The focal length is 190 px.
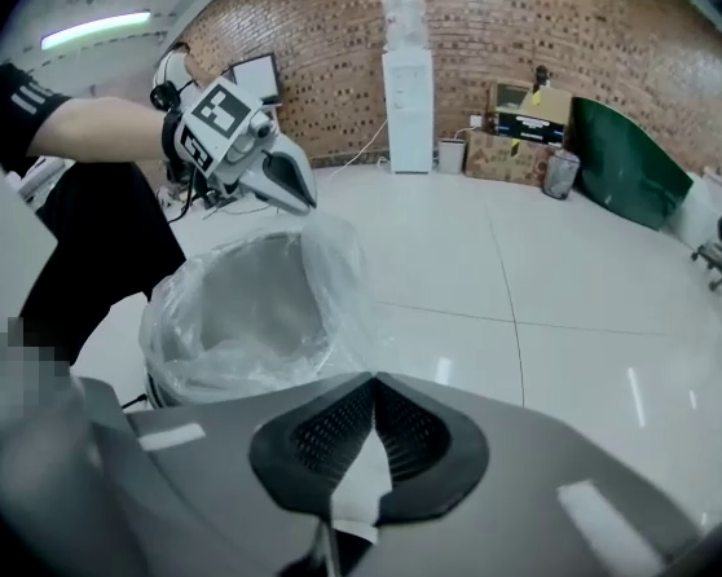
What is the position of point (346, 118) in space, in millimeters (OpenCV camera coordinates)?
(-164, -1555, 1433)

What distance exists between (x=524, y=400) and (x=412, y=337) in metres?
0.282

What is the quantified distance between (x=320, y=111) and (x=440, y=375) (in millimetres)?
2209

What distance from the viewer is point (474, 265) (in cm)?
56.2

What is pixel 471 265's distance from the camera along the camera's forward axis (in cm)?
56.5

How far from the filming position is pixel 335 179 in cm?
144.3

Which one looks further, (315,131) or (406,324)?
(315,131)

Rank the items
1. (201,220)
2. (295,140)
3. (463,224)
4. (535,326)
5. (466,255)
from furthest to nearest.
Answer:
(295,140) > (201,220) > (463,224) > (466,255) > (535,326)

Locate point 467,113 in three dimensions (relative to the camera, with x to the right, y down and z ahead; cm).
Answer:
(83.1, -140.0, 108.0)

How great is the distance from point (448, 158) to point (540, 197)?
681 millimetres

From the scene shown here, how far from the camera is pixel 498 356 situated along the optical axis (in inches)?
14.32

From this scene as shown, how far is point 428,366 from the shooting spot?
0.390 m

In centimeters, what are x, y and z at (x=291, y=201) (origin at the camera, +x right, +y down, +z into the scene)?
(-9.1, -11.2, 23.4)

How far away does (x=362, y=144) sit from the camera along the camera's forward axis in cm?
157.3

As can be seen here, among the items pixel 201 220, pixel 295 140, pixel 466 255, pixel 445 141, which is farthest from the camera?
pixel 295 140

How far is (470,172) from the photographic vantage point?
1.108 metres

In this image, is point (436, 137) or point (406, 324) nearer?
point (406, 324)

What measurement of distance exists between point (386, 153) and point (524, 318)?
1.766 meters

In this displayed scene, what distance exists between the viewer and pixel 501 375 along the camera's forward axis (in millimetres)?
335

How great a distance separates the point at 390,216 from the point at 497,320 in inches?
25.11

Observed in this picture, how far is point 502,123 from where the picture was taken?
80.7cm

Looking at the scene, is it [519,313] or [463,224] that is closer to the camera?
[519,313]

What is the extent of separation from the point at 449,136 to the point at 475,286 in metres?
1.545
